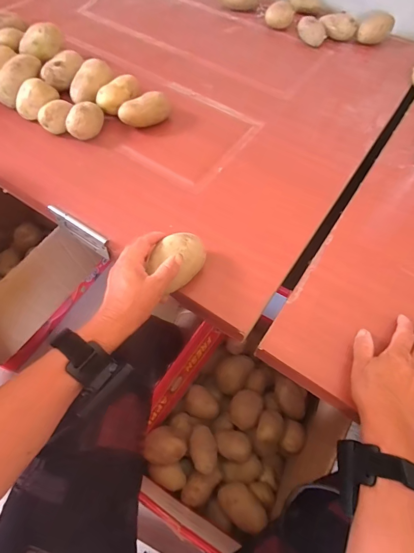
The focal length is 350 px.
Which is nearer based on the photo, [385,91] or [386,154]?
[386,154]

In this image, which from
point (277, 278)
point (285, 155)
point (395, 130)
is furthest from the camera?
point (395, 130)

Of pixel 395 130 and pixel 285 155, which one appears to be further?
pixel 395 130

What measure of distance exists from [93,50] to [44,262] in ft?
1.413

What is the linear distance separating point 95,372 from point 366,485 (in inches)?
10.60

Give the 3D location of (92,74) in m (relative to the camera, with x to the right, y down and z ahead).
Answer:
(-0.189, -0.333, 0.574)

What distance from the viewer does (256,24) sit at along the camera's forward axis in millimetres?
757

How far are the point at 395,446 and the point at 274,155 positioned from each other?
1.383 ft

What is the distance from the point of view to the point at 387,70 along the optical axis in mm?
669

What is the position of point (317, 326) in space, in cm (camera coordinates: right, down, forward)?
(13.7, 6.2, 43.1)

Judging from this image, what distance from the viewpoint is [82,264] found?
0.720 m

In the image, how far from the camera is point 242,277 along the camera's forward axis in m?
0.452

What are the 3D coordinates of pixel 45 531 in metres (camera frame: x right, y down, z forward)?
(-0.162, 0.256, 0.350)

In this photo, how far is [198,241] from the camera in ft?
1.407

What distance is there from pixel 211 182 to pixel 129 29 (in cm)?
45.7

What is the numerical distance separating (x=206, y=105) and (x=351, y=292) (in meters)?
0.413

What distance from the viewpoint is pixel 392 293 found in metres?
0.454

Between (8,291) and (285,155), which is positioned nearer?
(285,155)

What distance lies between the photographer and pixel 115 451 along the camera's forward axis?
0.385m

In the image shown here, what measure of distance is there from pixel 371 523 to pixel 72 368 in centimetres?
28.7

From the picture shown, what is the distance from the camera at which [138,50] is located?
702mm

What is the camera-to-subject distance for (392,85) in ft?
2.146

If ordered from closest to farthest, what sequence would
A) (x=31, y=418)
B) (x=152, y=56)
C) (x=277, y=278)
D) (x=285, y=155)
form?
(x=31, y=418) → (x=277, y=278) → (x=285, y=155) → (x=152, y=56)
